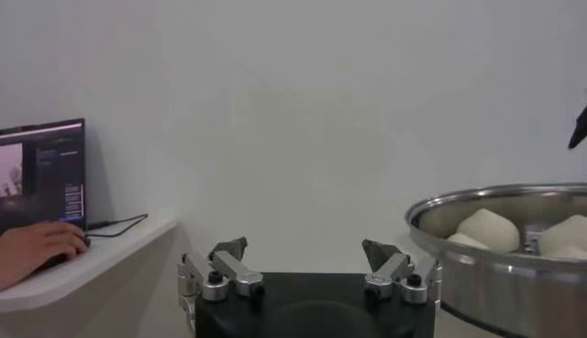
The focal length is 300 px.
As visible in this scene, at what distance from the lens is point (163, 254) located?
0.707m

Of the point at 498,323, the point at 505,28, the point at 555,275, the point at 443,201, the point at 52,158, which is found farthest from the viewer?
the point at 52,158

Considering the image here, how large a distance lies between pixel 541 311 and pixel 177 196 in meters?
0.654

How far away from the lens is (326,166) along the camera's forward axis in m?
0.661

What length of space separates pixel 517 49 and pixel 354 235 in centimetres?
50.5

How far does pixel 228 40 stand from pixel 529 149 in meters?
0.670

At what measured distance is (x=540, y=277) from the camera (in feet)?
0.748

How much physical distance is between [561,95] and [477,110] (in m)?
0.158

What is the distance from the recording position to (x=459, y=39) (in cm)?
61.1

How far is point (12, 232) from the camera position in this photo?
0.431 m

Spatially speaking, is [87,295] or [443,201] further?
[87,295]

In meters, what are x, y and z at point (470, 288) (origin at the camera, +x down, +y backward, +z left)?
(0.108, -0.272, -0.159)

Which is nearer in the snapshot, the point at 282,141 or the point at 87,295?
the point at 282,141

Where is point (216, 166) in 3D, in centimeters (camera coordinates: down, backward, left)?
(-0.8, -68.0, 17.6)

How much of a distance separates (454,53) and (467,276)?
509 mm

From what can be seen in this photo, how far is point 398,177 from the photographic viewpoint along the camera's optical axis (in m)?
0.649

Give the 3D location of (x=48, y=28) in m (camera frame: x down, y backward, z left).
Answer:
(-0.328, -0.691, 0.571)

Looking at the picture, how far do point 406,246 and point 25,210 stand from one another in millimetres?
863

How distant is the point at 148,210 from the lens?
701 millimetres

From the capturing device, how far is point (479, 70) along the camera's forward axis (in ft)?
2.010

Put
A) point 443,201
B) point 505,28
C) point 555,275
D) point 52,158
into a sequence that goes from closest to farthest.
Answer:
1. point 555,275
2. point 443,201
3. point 505,28
4. point 52,158

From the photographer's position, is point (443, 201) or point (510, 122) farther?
point (510, 122)

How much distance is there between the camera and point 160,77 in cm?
67.7
